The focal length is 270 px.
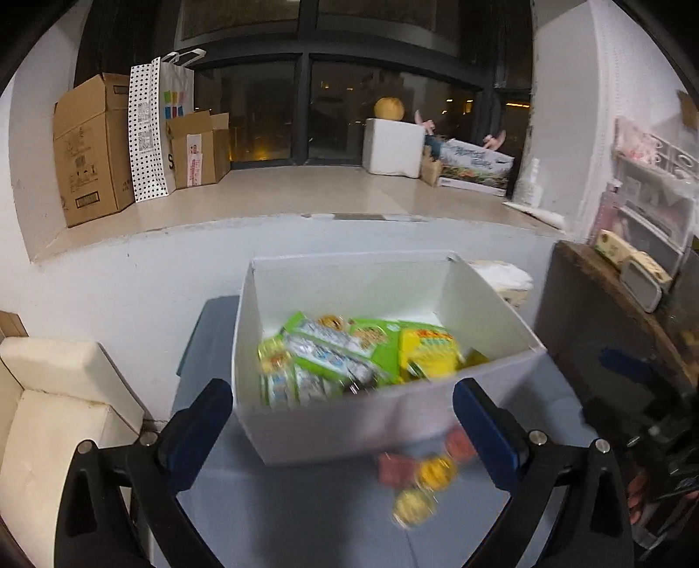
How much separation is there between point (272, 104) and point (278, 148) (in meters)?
0.17

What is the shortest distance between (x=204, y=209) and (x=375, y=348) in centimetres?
40.8

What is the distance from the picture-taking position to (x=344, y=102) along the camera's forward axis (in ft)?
2.45

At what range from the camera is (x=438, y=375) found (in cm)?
30.0

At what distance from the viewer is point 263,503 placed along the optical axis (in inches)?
7.63

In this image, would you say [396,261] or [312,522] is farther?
[396,261]

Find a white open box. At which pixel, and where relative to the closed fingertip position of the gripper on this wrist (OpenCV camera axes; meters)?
(385, 419), offset (0.032, 0.059, 0.069)

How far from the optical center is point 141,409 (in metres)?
0.64

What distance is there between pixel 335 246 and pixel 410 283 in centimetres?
15.5

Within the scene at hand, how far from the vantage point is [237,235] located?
414mm

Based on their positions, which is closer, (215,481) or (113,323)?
(215,481)

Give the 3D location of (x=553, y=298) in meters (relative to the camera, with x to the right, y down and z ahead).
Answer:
(0.695, -0.014, 0.700)

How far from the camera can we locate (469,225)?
486mm

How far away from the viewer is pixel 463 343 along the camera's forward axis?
1.184ft

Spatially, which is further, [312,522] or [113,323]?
[113,323]

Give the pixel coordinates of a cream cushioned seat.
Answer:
[57,393]

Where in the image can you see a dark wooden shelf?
(612,315)

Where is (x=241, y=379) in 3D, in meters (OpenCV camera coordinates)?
(-0.081, 0.059, 0.193)

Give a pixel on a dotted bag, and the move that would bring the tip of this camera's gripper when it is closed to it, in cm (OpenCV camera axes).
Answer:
[153, 127], offset (-47.6, -47.0, 29.9)

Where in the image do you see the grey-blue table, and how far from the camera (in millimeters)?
(305, 515), 190 millimeters

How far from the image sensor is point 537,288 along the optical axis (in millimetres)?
647

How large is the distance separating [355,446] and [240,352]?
5.38 inches
